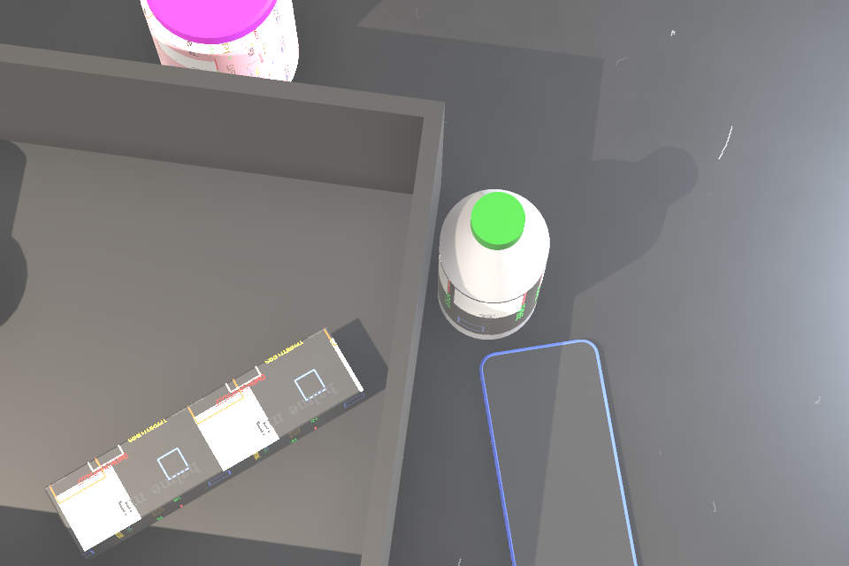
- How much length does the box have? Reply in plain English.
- My estimate is 0.19 m.
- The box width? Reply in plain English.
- Somewhere near 0.05 m.
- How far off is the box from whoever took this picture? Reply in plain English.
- Its depth is about 1.34 m.
